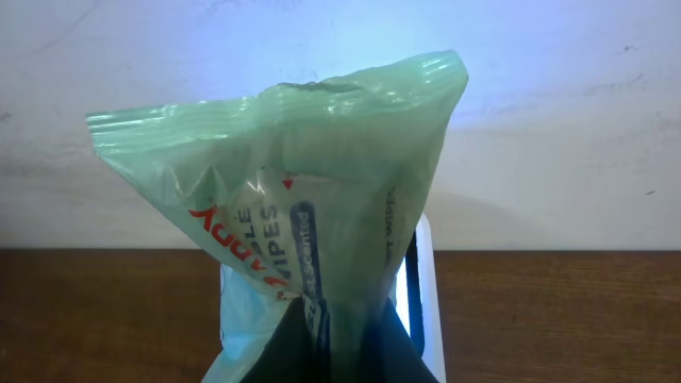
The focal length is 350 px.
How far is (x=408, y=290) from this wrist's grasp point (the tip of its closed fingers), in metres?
0.089

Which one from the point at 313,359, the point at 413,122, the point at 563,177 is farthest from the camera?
the point at 563,177

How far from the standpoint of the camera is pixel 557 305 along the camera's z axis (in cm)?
22.1

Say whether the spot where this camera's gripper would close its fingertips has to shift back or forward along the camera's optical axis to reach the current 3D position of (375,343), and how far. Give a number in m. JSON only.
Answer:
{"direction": "back", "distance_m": 0.028}

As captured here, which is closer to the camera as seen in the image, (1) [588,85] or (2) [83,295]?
(1) [588,85]

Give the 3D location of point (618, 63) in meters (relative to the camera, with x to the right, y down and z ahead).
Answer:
(0.129, -0.058, 0.157)

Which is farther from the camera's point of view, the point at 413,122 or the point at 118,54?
the point at 118,54

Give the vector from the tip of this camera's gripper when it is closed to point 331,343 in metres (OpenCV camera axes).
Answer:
(-0.001, -0.005, -0.027)

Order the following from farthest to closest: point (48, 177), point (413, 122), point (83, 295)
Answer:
1. point (83, 295)
2. point (48, 177)
3. point (413, 122)

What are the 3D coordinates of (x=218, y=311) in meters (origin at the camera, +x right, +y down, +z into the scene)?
(-0.102, 0.104, 0.295)

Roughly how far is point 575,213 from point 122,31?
302 mm

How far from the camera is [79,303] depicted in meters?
0.354

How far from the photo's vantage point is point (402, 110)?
9.0 centimetres

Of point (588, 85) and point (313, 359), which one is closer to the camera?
point (313, 359)

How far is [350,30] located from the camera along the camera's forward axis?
6.85 inches

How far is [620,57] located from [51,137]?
392 millimetres

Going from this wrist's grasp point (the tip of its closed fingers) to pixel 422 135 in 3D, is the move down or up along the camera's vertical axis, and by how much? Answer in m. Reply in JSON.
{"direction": "up", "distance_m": 0.049}

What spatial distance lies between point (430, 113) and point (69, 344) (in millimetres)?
391

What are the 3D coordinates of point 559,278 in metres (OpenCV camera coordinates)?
(0.151, 0.060, 0.233)

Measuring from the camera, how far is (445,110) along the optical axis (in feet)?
0.303

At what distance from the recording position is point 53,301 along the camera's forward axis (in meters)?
0.367

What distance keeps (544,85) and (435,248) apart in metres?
0.146

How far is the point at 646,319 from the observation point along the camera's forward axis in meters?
0.201

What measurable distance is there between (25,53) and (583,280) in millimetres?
403

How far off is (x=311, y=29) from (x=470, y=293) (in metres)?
0.201

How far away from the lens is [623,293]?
21.5 centimetres

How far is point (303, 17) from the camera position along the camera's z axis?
0.572 feet
